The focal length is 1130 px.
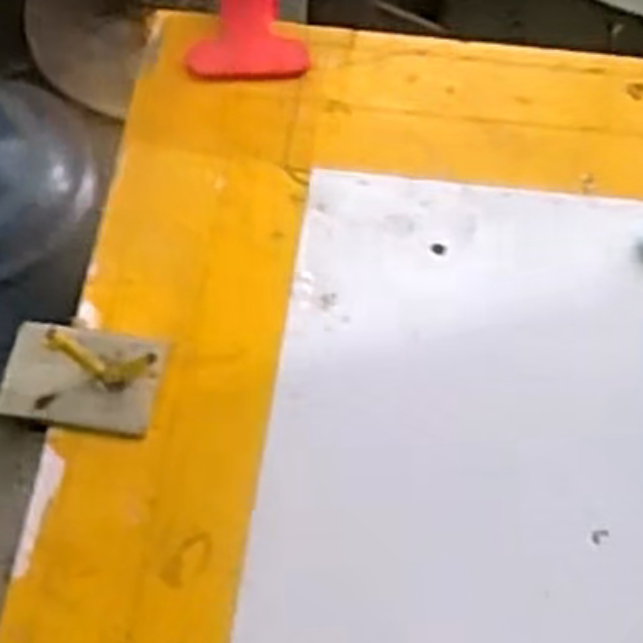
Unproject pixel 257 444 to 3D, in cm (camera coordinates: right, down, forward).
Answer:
(-3.3, 6.4, 58.9)

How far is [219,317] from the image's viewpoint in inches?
24.62

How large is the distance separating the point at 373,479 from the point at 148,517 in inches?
4.55

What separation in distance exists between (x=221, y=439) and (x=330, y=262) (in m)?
0.121

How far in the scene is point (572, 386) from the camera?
0.601 metres

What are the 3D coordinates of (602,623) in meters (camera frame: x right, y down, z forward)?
(0.139, 0.150, 0.539)

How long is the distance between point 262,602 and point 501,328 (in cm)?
19.8

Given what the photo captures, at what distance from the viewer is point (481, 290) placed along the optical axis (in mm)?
631

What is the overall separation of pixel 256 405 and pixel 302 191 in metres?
0.139

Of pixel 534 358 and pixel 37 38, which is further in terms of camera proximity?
pixel 37 38

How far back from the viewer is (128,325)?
632 mm

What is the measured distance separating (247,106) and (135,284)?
0.444 ft

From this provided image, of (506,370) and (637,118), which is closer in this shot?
(506,370)

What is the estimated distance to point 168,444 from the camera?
59.4 centimetres

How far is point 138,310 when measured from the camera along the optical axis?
0.636 metres

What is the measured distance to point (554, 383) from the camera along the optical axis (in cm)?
60.3

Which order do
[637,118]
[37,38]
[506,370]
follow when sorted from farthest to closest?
[37,38]
[637,118]
[506,370]

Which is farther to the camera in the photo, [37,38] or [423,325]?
[37,38]

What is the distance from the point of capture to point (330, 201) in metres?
0.661

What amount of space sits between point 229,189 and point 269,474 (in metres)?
0.178

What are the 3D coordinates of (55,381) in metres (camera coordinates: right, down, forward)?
(-0.139, 0.033, 0.610)

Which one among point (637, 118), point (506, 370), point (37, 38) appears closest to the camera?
point (506, 370)

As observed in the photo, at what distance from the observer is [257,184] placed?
2.192ft
